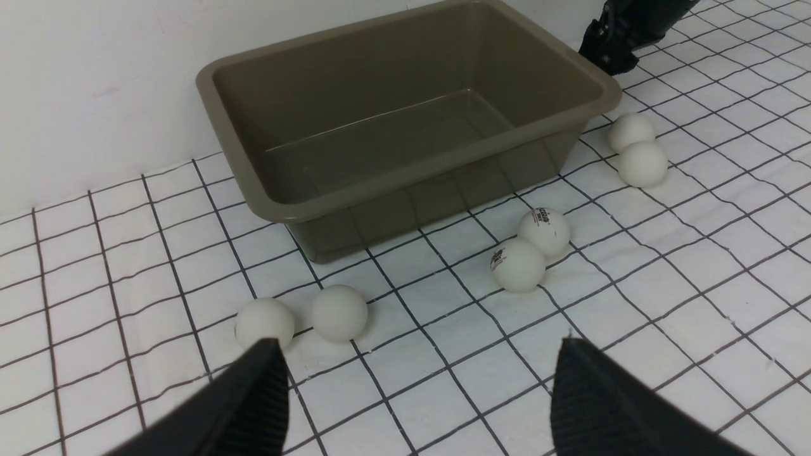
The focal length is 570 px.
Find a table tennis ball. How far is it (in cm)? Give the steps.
Position in the image: (516, 261)
Opposite edges: (496, 248), (539, 283)
Size in the image = sqrt((539 - 496)^2 + (283 - 248)^2) = 55 px
Real size ≈ 3.9 cm
Depth = focal length * real size / size in the image = 570 * 3.9 / 55 = 40.4 cm
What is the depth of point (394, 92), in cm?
56.9
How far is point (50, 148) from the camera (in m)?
0.484
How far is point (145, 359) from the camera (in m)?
0.400
